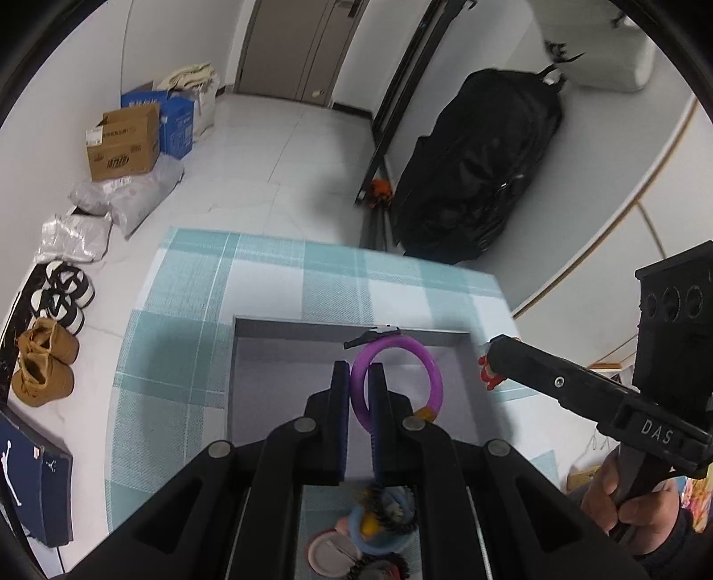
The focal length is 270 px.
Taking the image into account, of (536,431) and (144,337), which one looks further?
(536,431)

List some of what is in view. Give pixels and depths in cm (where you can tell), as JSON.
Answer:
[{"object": "grey box", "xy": [250, 402], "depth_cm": 18.3}, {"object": "checked worktop", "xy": [187, 357], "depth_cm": 18.5}, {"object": "purple ring bangle", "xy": [428, 366]}]

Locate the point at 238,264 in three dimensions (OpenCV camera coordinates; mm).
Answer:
(-116, -38, 251)

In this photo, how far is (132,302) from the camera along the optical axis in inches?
22.44

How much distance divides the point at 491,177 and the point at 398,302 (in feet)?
0.905

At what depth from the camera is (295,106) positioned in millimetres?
1724

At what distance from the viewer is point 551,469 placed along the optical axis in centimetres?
21.9

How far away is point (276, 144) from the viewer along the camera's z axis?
4.088 feet

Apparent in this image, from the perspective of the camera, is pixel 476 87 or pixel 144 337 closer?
pixel 144 337

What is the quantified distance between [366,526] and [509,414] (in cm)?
19.8

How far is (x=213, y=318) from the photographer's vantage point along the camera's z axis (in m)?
0.212

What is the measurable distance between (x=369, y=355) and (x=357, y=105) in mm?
2463

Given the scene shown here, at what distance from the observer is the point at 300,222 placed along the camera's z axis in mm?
952

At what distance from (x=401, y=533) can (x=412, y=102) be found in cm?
144.8

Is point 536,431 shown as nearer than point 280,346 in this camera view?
No

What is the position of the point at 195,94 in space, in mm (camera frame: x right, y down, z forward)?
(-724, -946, 805)

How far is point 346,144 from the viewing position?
59.01 inches

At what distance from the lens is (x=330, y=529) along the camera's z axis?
0.480 ft
